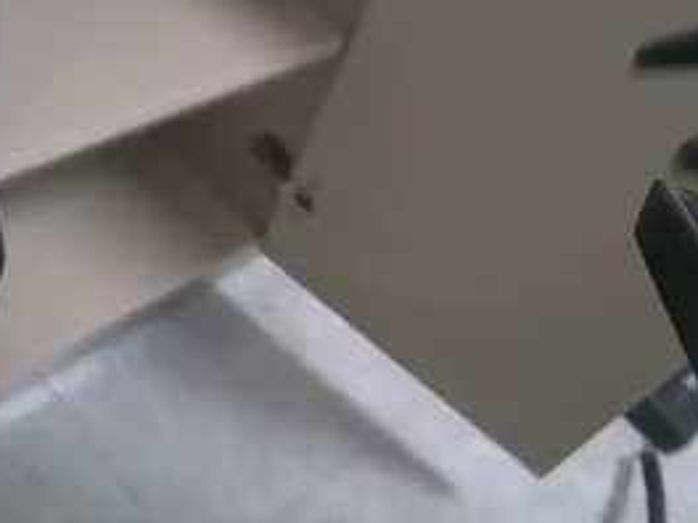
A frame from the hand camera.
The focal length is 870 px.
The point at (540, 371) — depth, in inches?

38.2

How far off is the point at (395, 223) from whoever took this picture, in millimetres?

990

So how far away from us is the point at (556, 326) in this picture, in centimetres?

92.7

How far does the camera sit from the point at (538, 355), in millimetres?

963

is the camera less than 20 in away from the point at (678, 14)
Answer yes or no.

No

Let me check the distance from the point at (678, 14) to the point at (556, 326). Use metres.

0.353

